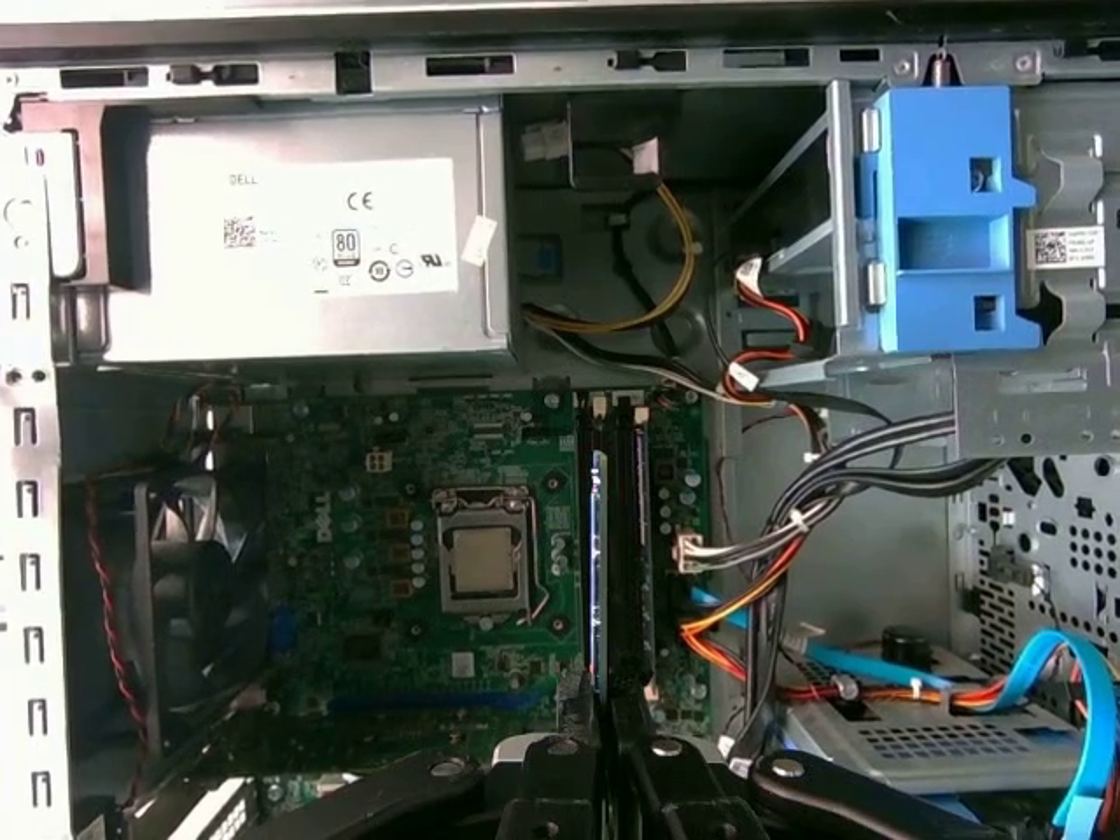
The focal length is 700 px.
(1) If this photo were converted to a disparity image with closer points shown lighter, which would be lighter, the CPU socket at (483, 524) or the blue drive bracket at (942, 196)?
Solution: The blue drive bracket
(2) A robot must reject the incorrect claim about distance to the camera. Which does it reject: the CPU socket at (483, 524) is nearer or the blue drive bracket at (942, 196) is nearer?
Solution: The CPU socket is nearer
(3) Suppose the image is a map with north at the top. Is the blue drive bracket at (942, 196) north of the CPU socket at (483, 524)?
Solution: Yes
